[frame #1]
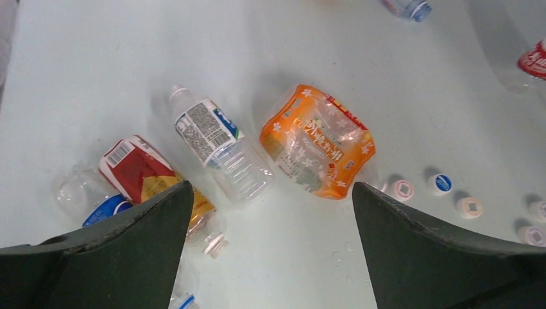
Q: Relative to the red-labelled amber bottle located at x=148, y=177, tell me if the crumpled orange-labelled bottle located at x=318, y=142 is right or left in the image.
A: Right.
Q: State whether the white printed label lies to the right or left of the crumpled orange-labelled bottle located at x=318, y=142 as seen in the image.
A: Left.
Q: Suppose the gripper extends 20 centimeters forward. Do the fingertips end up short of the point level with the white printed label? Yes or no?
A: No.
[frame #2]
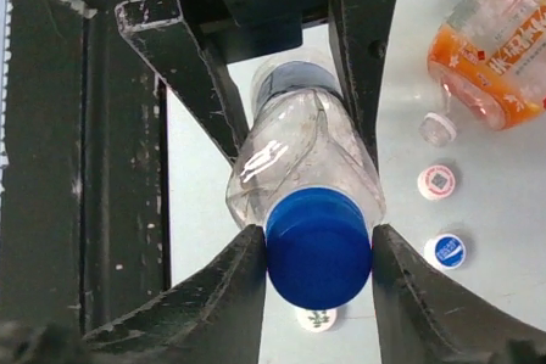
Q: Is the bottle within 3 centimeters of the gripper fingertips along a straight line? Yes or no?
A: No.
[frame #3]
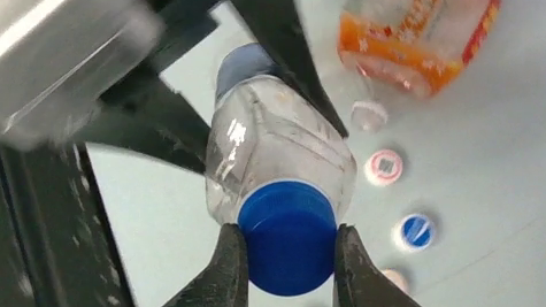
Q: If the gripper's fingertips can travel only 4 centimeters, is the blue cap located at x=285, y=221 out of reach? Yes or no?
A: No.
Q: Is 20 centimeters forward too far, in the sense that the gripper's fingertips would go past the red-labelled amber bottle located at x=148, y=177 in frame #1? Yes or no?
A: Yes.
